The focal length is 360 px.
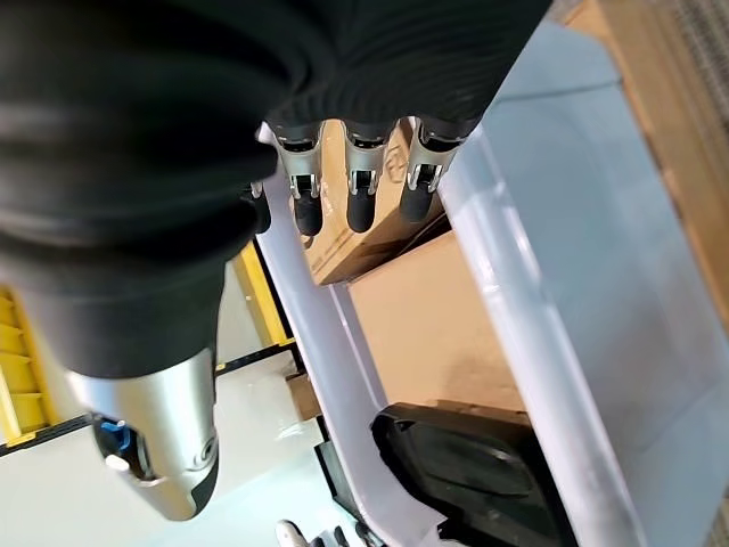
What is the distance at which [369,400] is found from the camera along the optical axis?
48.1cm

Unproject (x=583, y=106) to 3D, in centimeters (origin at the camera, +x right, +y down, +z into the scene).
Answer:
(17.1, -13.3, 26.0)

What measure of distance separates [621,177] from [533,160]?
106 millimetres

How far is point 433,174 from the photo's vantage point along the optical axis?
0.138 meters

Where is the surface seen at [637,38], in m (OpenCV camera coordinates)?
(0.252, -0.219, 0.308)

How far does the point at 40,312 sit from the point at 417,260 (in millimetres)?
307

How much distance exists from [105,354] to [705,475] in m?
0.343

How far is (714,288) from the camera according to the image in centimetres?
29.3

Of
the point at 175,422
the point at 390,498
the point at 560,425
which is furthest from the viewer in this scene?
the point at 390,498

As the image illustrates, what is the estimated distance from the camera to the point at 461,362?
319mm

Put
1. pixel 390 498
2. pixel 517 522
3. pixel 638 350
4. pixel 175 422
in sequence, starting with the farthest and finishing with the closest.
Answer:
pixel 390 498 → pixel 517 522 → pixel 638 350 → pixel 175 422

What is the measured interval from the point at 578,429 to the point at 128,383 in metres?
0.191

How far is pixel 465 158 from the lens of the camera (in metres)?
0.179

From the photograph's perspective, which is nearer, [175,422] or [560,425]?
[175,422]

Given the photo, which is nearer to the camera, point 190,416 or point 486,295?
point 190,416

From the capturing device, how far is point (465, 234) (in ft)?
0.599

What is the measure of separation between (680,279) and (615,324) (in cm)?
11.5

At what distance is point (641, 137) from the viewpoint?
29.7 cm

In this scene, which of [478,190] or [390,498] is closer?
[478,190]

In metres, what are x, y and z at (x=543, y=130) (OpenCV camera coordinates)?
(0.123, -0.100, 0.225)

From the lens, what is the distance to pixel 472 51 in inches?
2.75

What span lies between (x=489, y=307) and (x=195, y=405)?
5.90 inches

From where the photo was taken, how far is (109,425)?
0.073m
